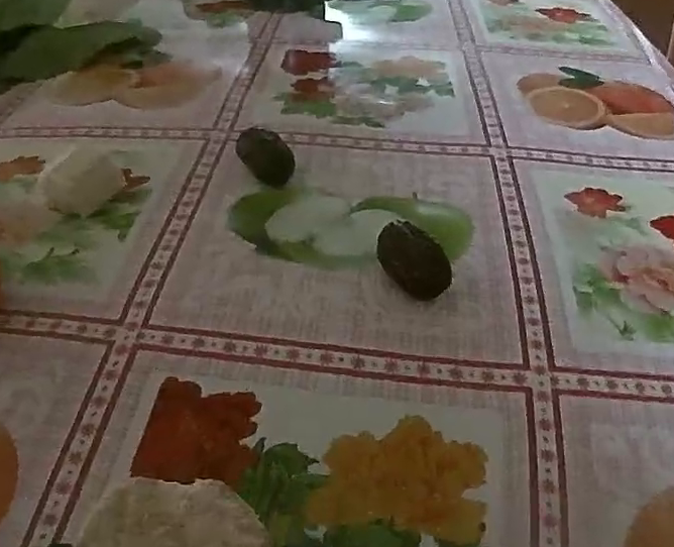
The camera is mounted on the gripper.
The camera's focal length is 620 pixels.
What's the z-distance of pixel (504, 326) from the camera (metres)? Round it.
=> Its depth is about 0.18 m.
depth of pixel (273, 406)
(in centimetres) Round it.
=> Maybe 16 cm.
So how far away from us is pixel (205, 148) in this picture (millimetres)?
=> That's 259 mm.
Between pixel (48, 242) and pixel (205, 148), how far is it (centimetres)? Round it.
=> Estimated: 8 cm.
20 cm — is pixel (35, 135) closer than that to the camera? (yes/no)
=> No
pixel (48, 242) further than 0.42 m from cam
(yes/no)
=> No
